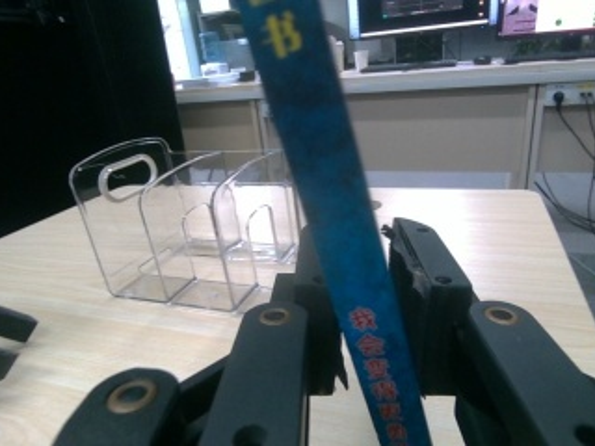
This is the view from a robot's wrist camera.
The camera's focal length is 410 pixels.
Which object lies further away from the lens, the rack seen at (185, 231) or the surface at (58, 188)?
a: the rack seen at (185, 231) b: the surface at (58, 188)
b
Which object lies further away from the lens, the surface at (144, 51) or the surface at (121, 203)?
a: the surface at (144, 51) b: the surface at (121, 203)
a
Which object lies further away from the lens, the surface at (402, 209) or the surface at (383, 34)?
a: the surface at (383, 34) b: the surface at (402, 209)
a
